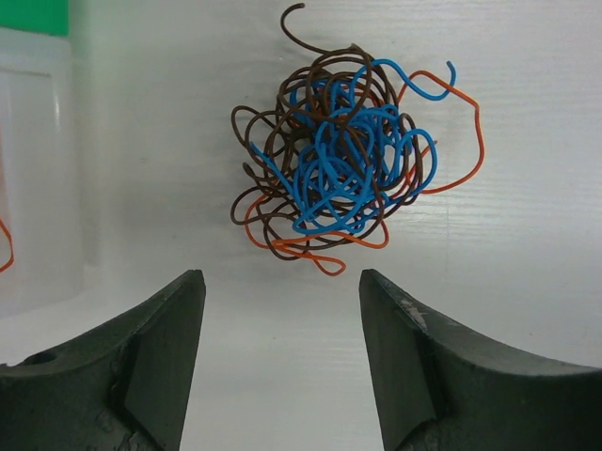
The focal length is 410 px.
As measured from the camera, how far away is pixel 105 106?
201 millimetres

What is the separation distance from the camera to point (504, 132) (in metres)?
0.205

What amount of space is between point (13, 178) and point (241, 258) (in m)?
0.112

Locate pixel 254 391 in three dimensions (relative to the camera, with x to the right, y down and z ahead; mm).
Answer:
(-29, 102, 247)

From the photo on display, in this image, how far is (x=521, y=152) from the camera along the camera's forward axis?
0.679 feet

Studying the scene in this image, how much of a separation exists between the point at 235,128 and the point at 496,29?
13.1 centimetres

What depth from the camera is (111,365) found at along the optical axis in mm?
69

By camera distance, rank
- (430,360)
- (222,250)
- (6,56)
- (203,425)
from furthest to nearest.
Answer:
(203,425) > (222,250) > (6,56) > (430,360)

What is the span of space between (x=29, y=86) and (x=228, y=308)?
0.473 feet

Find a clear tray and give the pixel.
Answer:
(38,122)

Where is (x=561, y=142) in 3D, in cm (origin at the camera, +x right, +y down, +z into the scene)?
(12.9, -4.1, 20.6)

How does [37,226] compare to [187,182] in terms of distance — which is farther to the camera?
[187,182]

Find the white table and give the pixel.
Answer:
(541, 301)

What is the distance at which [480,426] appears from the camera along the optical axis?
0.059 meters

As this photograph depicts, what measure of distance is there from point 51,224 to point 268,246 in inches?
4.08

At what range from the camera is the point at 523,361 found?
6.9 centimetres

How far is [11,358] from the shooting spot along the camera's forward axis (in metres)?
0.242

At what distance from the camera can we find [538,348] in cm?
23.8

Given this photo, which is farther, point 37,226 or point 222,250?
point 222,250
